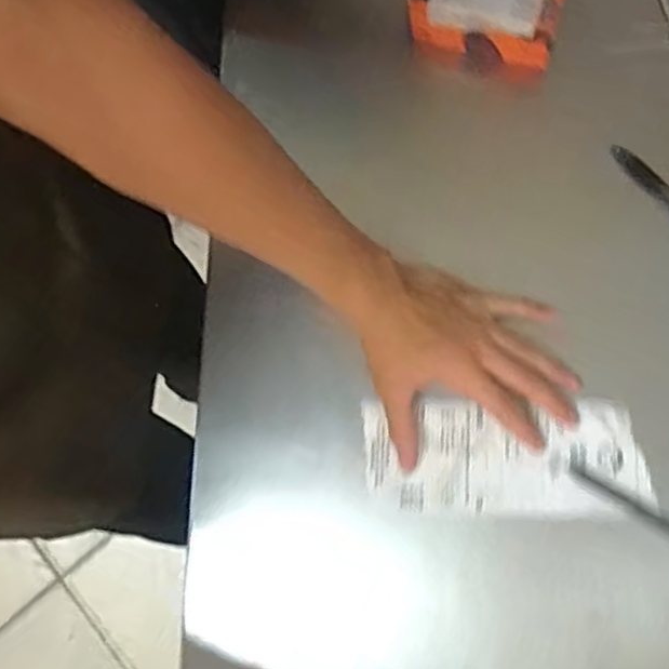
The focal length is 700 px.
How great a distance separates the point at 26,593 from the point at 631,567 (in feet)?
4.054

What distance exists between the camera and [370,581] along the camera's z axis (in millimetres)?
529

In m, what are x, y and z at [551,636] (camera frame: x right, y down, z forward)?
(0.157, 0.215, 0.494)

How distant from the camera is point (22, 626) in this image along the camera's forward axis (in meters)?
1.385

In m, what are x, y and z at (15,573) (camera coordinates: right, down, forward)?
(-0.560, 0.431, 1.435)

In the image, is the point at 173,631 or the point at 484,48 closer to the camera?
the point at 484,48

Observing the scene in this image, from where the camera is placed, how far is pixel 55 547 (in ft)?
4.819

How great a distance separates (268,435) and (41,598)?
1.071m

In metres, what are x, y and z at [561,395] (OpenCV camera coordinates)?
(0.164, 0.044, 0.487)

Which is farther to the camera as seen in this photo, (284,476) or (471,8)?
(284,476)

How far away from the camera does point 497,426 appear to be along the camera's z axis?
49.6cm

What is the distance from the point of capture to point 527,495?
0.492m

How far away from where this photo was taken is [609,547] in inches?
19.30

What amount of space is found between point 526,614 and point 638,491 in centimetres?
12.1

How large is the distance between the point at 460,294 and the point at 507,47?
0.632ft

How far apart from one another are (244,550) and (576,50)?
454 millimetres

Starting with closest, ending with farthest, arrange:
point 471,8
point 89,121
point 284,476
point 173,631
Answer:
point 89,121, point 471,8, point 284,476, point 173,631

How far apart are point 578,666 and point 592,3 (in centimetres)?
50.0

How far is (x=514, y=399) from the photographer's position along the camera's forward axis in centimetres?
48.4

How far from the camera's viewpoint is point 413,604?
52.1 cm

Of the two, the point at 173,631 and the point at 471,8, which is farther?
the point at 173,631

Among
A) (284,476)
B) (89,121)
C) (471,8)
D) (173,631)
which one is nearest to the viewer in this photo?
(89,121)

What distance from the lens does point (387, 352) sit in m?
0.485
